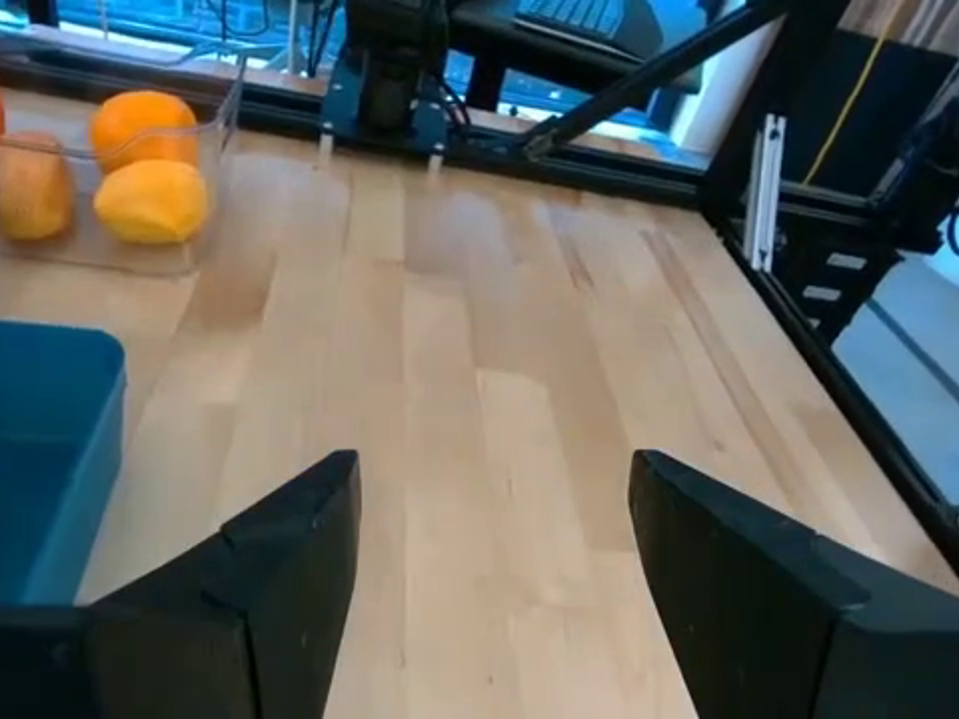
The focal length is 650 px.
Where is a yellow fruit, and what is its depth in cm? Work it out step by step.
Pixel: (154, 208)
Endpoints: (94, 201), (210, 201)
Size in the image = 210 − 94 = 116 px
Actual size ≈ 7.4 cm
Distance from the camera = focal length × actual size ÷ size in the image = 650 × 7.4 ÷ 116 = 41.5 cm
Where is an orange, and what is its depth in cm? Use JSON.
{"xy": [136, 112], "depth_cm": 45.6}
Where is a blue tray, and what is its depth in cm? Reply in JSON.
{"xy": [16, 386], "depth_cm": 29.8}
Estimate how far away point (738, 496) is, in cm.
8.6
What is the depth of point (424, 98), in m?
0.64
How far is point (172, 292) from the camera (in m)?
0.42
